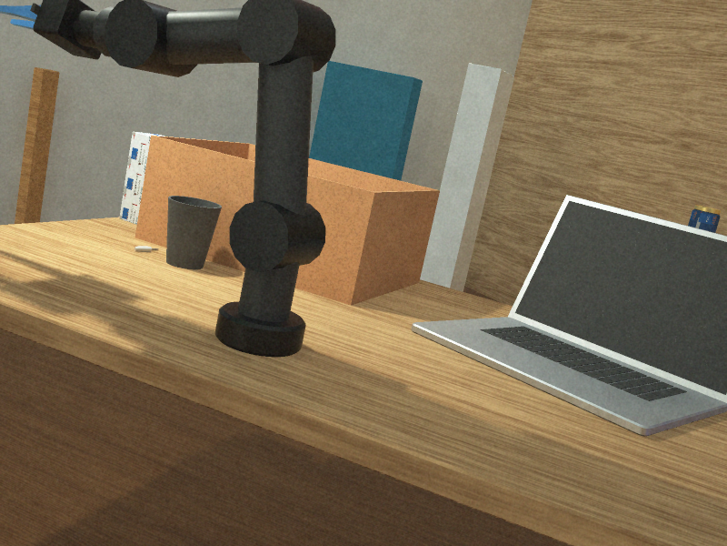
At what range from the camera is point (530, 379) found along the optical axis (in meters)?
1.003

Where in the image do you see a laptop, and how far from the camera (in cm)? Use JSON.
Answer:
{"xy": [613, 319], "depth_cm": 120.3}

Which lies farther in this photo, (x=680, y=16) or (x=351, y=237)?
(x=680, y=16)

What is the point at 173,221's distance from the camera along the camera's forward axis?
1.204 meters

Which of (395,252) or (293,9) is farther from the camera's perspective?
(395,252)

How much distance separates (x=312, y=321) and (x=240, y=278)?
20.2 centimetres

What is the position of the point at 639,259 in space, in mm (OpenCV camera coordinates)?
(406, -19, 1214)

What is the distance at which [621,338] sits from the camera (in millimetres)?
1186

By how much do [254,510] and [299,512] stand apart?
4.38 inches

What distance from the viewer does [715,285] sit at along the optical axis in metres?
1.135

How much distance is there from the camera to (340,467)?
7.584ft

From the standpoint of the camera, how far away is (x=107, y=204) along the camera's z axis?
4011 millimetres

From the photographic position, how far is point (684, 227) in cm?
119.1

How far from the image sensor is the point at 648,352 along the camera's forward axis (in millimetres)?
1155

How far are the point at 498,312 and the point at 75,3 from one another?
0.795m

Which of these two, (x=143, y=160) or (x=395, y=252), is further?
(x=143, y=160)

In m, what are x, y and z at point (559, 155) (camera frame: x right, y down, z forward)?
(1.126, -0.677, 4.736)

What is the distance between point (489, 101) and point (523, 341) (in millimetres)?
2990
